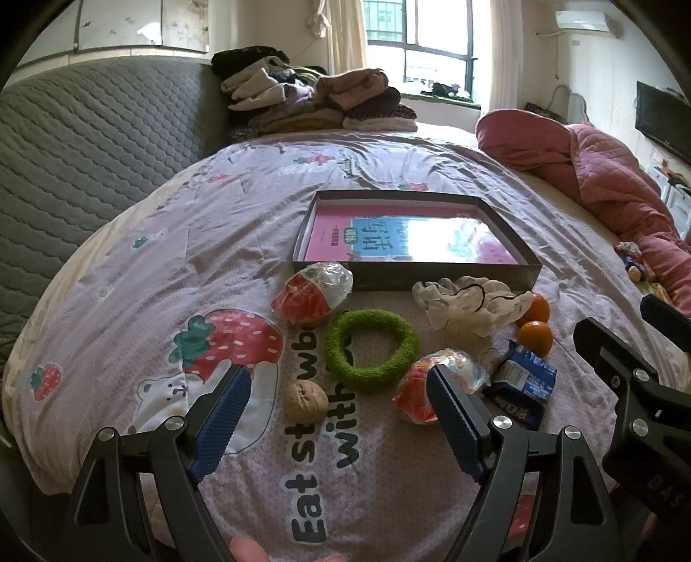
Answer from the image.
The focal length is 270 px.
Q: Quick one: is the walnut at (305, 400) under 0.05 m wide?
A: yes
Q: What's the depth to the blue snack packet at (523, 385)? I need it in m.
A: 0.166
Q: What is the distance between the camera and the pink book at (389, 238)? I need it in m.
A: 0.356
